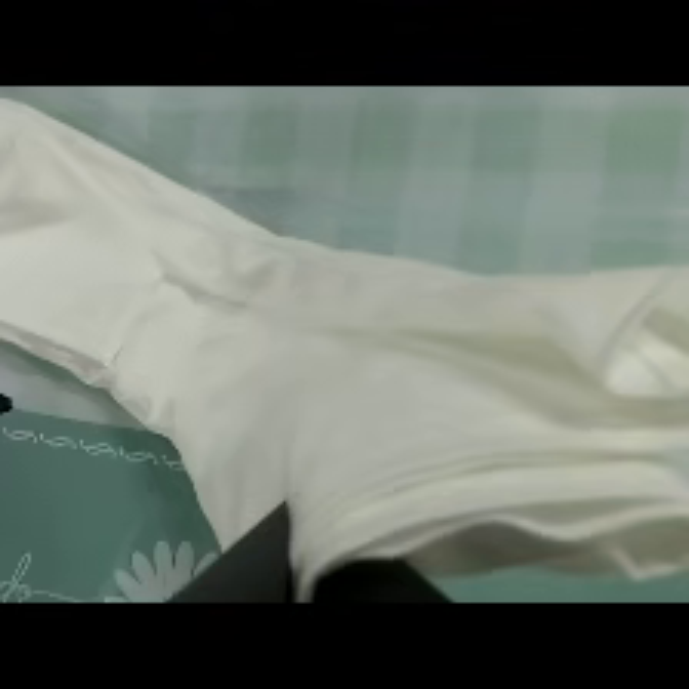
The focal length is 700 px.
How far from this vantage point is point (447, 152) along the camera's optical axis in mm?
452

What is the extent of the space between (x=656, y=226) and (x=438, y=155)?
137 mm

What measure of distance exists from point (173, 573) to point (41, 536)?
0.378 feet

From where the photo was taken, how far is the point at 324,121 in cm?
47.9

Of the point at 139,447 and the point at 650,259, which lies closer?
the point at 650,259

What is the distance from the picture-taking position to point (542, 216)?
1.412 feet

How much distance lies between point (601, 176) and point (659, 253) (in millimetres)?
57

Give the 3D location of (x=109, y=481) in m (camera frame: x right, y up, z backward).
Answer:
(-0.140, -0.072, -0.520)

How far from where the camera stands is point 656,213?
41.1cm

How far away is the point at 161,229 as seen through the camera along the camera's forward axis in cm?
48.7

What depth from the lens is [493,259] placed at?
1.438ft

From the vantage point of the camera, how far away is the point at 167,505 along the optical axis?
0.503 m

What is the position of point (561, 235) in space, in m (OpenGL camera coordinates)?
(0.158, 0.090, -0.426)

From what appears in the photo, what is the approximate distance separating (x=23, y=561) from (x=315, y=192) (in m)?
0.353

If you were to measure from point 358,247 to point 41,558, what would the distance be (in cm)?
33.1

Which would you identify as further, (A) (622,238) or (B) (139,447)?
(B) (139,447)

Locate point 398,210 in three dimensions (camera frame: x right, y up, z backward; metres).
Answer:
(0.065, 0.113, -0.460)

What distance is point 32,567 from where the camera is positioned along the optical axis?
0.540 meters

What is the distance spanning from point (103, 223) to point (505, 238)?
27.1cm

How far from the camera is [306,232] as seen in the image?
1.573 feet
